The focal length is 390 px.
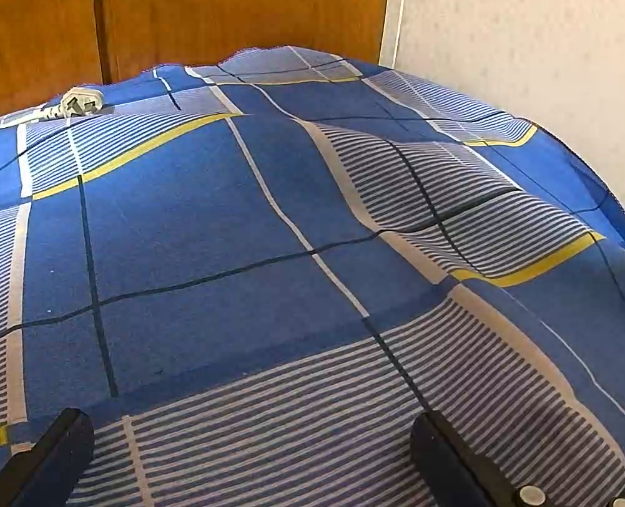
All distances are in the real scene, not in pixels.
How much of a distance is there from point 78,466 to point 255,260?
0.356 ft

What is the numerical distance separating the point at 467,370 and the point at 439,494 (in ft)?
0.17

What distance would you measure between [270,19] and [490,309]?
17.50 inches

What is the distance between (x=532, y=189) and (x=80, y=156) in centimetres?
33.4

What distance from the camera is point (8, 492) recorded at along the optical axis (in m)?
0.05

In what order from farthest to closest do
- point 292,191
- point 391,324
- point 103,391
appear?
point 292,191 > point 391,324 > point 103,391

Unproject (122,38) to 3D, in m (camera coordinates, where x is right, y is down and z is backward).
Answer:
(-0.199, -0.251, -0.344)

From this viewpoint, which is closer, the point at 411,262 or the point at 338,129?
the point at 411,262

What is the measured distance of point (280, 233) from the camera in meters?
0.18

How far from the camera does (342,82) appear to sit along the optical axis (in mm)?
391

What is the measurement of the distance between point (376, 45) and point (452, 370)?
1.796 ft

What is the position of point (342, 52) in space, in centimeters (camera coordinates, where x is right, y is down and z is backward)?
(5.3, -29.6, -50.9)

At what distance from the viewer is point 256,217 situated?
187 millimetres

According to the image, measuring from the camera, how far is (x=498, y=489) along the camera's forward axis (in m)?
0.07

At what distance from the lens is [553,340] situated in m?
0.13

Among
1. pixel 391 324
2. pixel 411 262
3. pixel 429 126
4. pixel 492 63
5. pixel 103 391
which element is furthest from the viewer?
pixel 492 63

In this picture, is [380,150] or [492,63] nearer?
[380,150]

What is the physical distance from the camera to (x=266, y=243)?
0.567ft

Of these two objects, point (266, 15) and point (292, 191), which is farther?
point (266, 15)

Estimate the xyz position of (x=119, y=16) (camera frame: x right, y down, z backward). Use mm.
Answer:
(-196, -272, -327)

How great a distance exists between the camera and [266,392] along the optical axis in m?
0.12

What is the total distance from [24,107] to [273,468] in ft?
1.47

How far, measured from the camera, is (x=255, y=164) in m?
0.21
